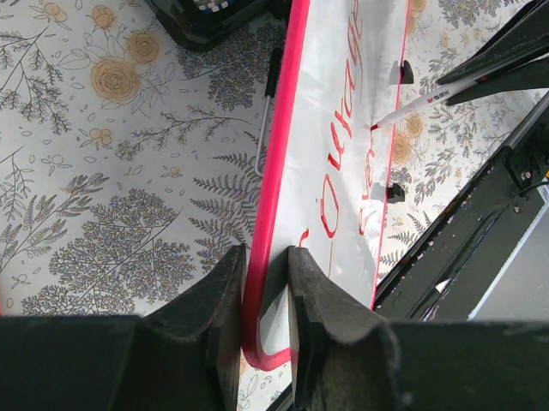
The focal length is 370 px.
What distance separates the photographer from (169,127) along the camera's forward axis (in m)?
0.34

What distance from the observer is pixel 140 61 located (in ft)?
1.09

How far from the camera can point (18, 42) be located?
0.29 m

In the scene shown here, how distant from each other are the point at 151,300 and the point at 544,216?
0.60 m

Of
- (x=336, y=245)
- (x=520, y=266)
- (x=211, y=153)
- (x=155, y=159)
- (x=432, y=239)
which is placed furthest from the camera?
(x=520, y=266)

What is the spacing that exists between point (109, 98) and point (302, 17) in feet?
0.78

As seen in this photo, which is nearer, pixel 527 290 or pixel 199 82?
pixel 199 82

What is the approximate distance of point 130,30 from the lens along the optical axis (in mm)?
331

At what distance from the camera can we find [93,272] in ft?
1.00

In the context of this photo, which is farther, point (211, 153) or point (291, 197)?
point (211, 153)

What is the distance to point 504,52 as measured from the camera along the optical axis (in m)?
0.22

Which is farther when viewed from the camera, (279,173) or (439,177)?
(439,177)

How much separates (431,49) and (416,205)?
0.712ft

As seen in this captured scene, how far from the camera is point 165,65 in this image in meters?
0.34

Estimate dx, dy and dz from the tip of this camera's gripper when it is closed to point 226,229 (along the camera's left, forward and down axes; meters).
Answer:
(0.045, 0.208, 0.003)

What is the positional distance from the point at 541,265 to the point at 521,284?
0.06 metres

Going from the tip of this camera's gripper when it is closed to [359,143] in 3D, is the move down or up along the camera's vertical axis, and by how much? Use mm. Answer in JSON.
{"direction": "up", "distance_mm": 64}

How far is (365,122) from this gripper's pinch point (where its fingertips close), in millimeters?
164

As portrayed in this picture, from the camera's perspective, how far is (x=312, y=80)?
0.16 meters

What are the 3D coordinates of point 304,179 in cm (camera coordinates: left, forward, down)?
(-1.3, 15.5, -1.1)

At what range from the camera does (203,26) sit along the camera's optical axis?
1.062 feet

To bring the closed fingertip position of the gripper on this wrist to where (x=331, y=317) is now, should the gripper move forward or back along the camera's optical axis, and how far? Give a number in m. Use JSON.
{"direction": "back", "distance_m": 0.071}

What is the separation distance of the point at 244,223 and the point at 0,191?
0.663 ft

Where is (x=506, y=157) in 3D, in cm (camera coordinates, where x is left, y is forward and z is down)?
(-34.6, 54.5, -7.1)

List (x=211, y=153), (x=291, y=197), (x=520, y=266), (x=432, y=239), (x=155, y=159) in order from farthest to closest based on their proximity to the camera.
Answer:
(x=520, y=266), (x=432, y=239), (x=211, y=153), (x=155, y=159), (x=291, y=197)

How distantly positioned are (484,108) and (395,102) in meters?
0.27

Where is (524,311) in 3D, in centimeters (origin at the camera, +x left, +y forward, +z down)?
(-37.7, 54.7, 16.0)
